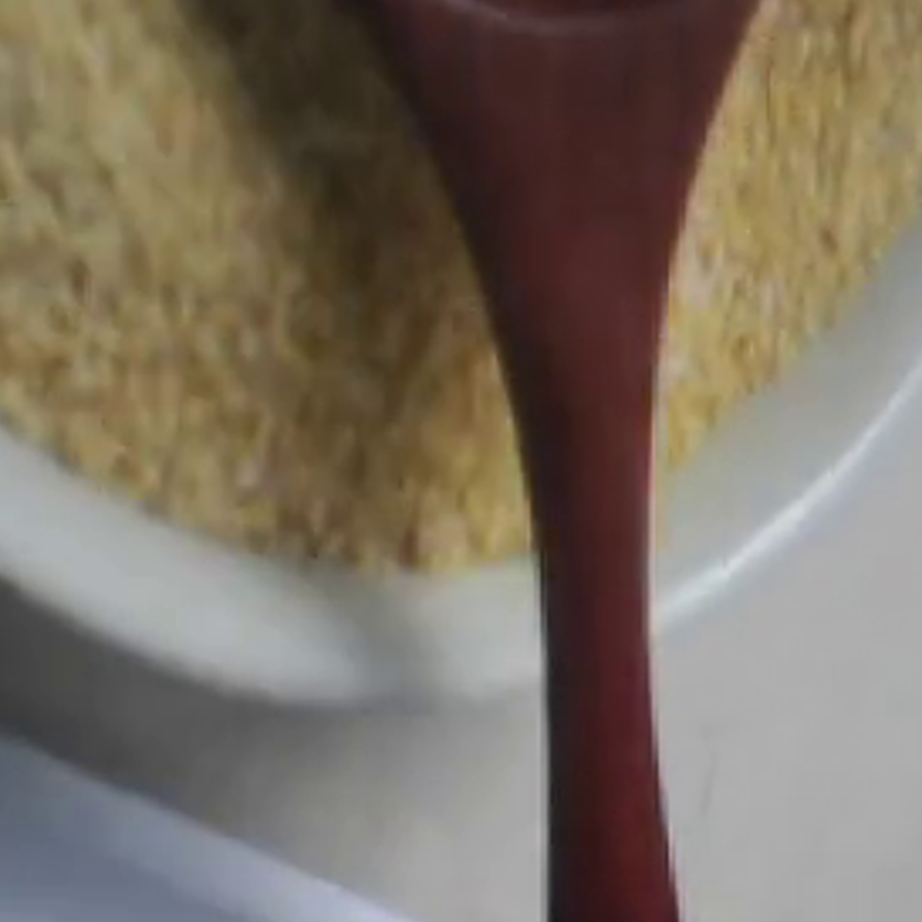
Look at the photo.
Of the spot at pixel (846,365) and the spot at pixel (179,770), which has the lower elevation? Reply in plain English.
The spot at pixel (179,770) is lower.
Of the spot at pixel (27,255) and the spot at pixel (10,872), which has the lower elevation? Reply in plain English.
The spot at pixel (10,872) is lower.
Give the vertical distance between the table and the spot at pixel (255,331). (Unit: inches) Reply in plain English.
It's 2.0 inches up.
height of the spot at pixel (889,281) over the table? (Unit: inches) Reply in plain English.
Its height is 1.9 inches.
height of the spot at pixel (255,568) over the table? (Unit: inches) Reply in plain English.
It's 2.0 inches up.
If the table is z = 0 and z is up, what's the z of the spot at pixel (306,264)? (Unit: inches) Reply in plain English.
Its height is 2.0 inches.
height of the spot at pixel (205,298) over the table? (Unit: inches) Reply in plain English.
It's 2.0 inches up.
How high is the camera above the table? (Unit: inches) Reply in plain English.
The camera is at 6.3 inches.
